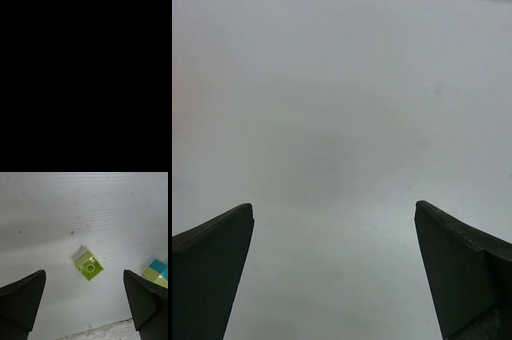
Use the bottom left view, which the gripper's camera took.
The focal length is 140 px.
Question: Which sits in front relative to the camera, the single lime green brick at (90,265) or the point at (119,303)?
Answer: the single lime green brick at (90,265)

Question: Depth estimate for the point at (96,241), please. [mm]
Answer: about 216 millimetres

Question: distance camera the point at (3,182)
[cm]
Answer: about 16.2 centimetres

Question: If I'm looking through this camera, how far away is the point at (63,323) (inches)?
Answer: about 10.2 inches

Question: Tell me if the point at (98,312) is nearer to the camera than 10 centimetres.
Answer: no

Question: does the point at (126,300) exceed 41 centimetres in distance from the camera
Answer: no

